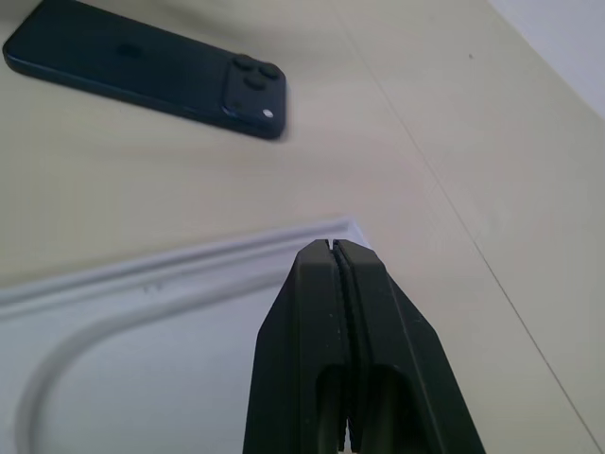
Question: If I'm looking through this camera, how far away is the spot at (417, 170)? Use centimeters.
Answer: 26.2

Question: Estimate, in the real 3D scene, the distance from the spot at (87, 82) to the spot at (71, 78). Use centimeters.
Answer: 0.8

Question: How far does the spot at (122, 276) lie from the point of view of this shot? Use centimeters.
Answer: 14.9

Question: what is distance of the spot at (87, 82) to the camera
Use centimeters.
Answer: 20.0

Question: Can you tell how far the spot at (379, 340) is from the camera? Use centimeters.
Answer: 6.1

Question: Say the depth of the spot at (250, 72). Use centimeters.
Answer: 25.0

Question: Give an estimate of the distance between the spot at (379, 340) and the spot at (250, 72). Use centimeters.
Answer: 22.9

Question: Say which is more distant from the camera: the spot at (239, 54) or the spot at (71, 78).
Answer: spot at (239, 54)

